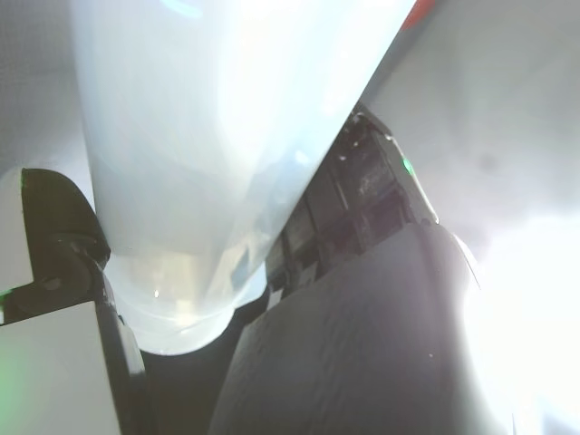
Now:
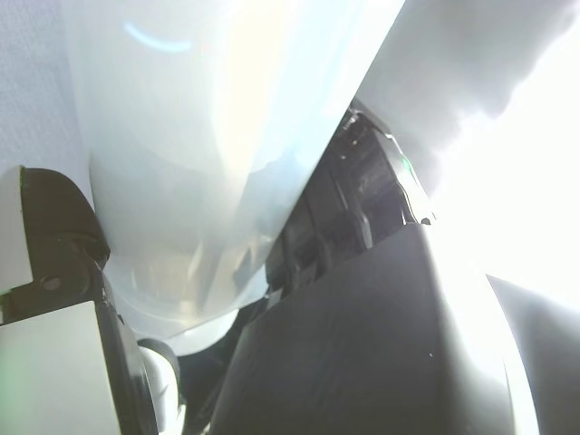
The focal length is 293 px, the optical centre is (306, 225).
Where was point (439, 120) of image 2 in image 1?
[509, 233]
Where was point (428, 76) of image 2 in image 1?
[511, 192]
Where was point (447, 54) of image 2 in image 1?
[535, 180]
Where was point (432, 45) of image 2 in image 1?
[523, 167]
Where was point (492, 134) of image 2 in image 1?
[556, 260]
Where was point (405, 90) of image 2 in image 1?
[484, 196]
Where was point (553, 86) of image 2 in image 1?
out of view
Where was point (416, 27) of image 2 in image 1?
[512, 147]
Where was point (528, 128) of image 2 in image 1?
out of view
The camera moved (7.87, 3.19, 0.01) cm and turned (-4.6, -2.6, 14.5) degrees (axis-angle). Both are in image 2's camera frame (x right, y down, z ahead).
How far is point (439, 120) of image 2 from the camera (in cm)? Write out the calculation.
Match in image 1: (509, 233)
Lens distortion: small
Corrected for the turn = (509, 233) rotated by (4.6, 2.6, -14.5) degrees = (523, 155)
Parallax in x = 523 - 439 = 84 px
Pixels from centre = 523 - 306 = 217 px
Depth = (focal length * move right - pixels from centre * move ahead) / parallax = (293 * 7.87 - 217 * 0.01) / 84 = (2305.91 - 2.17) / 84 = 2303.74 / 84 = 27.4 cm
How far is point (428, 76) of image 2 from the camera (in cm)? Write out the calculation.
Match in image 1: (511, 192)
Lens distortion: small
Corrected for the turn = (511, 192) rotated by (4.6, 2.6, -14.5) degrees = (517, 112)
Parallax in x = 517 - 428 = 89 px
Pixels from centre = 517 - 306 = 211 px
Depth = (focal length * move right - pixels from centre * move ahead) / parallax = (293 * 7.87 - 211 * 0.01) / 89 = (2305.91 - 2.11) / 89 = 2303.8 / 89 = 25.9 cm
